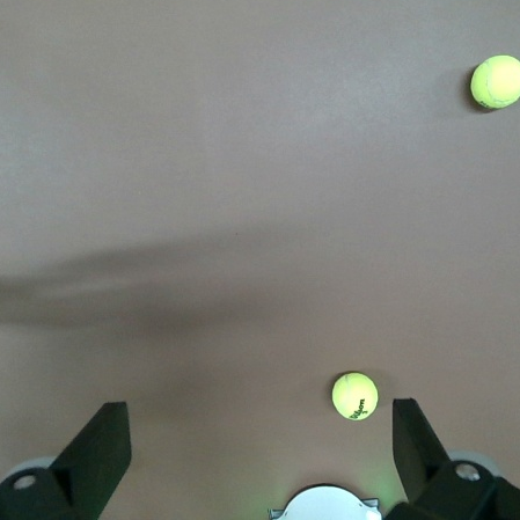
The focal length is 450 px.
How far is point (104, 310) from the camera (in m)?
0.690
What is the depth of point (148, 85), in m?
0.620
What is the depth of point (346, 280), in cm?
67.3
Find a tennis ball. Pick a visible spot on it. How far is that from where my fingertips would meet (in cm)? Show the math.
Where the fingertips would meet: at (261, 407), depth: about 16.4 cm
Tennis ball: at (500, 77), depth: about 55.9 cm
Forward = object depth - fingertip depth = 55.9 - 16.4 = 39.5 cm
Right of the fingertips: about 27.4 cm
Down from the fingertips: about -26.9 cm
Total distance = sqrt(forward^2 + right^2 + down^2) = sqrt(39.5^2 + 27.4^2 + (-26.9)^2) = 55.1 cm
